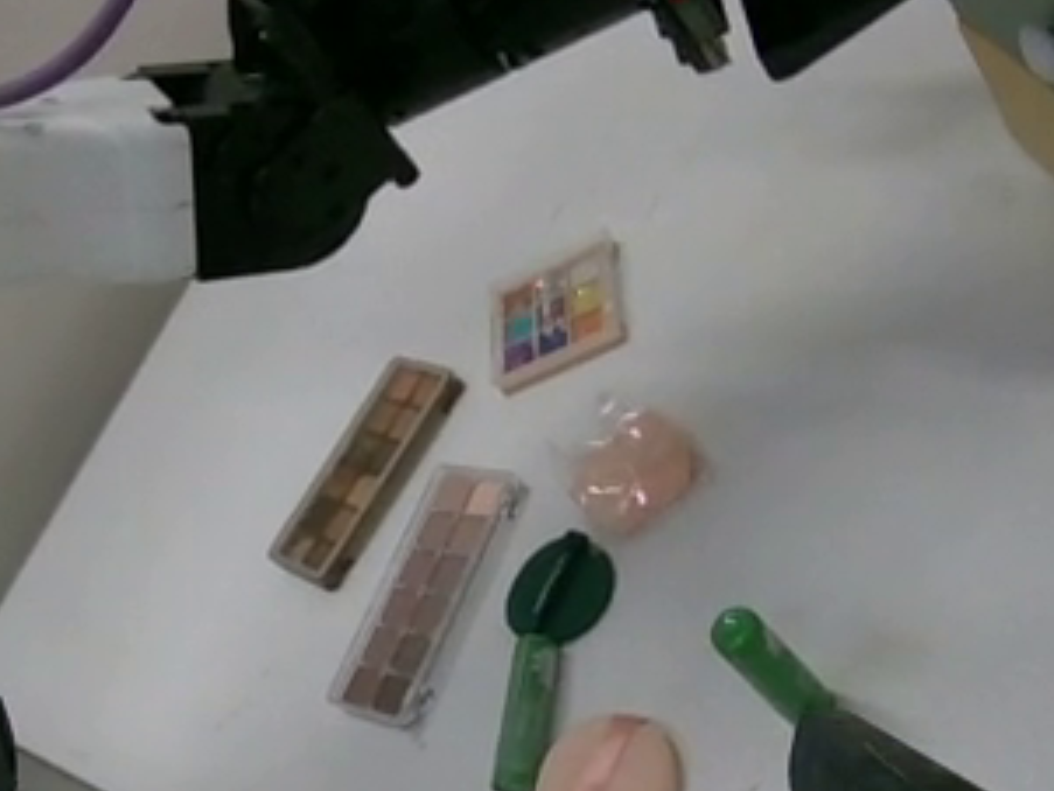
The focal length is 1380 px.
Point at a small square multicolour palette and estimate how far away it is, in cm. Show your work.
Pixel: (558, 313)
Opposite edges: (498, 347), (621, 286)
Size in pixels = √((621 - 498)² + (347 - 286)²) = 137 px
Real size ≈ 6.9 cm
Depth = focal length × real size / size in pixels = 1380 × 6.9 / 137 = 69.5 cm
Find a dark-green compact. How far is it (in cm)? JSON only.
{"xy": [555, 582], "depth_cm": 59.2}
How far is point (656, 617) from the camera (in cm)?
56.4
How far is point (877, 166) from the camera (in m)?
0.61
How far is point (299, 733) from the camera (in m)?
0.66
